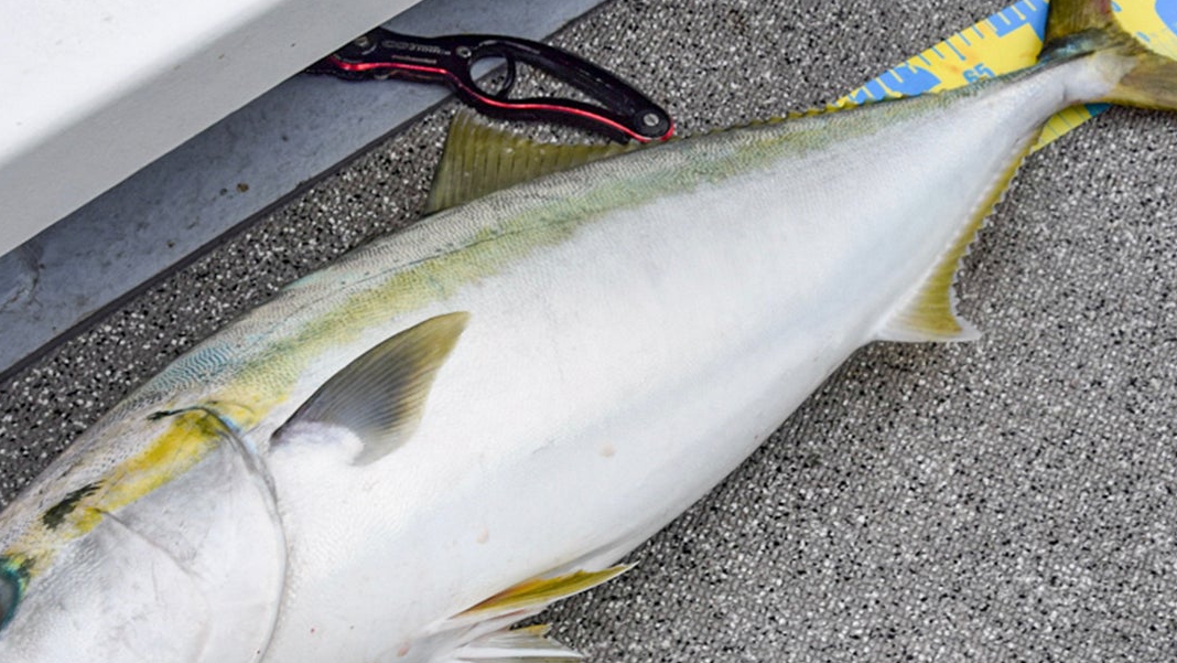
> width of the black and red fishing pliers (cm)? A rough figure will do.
4
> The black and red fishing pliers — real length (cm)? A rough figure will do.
20
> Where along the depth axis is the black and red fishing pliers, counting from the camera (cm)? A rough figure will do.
97
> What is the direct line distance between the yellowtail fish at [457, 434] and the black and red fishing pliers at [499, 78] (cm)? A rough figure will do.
29
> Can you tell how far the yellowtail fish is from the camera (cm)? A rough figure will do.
77
